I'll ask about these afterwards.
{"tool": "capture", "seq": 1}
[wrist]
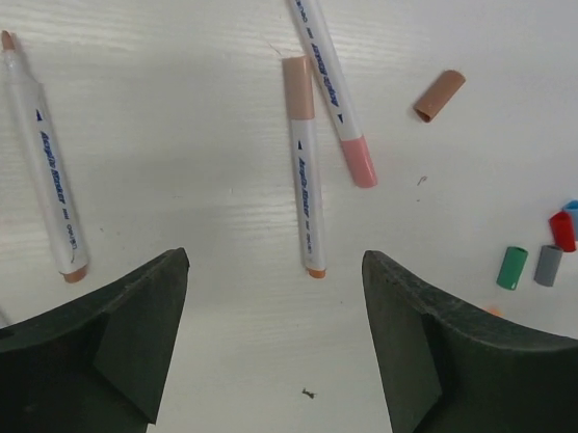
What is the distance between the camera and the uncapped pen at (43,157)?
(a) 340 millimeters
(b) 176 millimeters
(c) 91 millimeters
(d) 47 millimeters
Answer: b
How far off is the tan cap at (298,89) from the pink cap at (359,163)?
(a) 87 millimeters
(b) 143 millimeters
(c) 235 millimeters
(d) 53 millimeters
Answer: d
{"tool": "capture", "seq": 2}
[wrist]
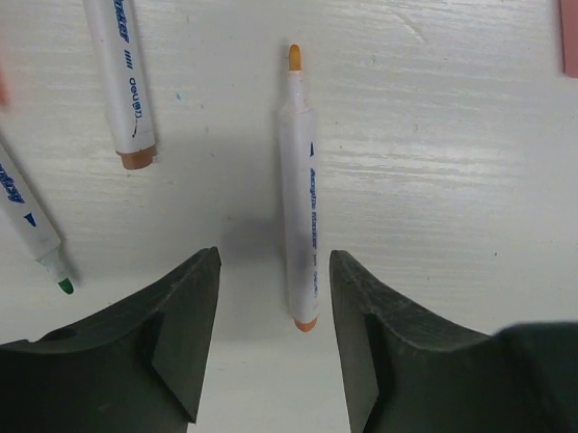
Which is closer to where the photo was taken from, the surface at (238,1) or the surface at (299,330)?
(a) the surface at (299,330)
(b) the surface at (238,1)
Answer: b
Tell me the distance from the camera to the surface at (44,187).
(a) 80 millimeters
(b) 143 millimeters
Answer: b
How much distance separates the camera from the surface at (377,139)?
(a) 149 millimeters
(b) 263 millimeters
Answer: a
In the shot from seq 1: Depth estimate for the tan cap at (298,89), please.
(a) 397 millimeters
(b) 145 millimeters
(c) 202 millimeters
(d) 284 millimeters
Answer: c
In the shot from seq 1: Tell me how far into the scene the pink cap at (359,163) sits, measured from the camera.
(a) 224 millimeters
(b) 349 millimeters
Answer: a
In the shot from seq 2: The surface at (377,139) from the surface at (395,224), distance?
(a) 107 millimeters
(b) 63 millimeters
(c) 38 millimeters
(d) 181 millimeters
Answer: c
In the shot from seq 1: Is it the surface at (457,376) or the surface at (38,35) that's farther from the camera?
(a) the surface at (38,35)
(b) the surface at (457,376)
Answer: a
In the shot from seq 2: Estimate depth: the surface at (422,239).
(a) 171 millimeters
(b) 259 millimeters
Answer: a
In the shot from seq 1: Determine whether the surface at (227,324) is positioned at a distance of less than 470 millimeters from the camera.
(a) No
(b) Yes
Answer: b
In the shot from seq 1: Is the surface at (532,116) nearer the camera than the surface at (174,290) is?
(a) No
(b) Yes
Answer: a
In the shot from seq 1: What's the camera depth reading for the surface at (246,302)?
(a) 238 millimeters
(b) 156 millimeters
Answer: a
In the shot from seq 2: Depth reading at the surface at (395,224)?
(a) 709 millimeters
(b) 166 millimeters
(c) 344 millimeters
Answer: b
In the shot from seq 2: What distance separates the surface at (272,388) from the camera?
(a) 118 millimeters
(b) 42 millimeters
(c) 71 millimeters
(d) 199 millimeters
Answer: d
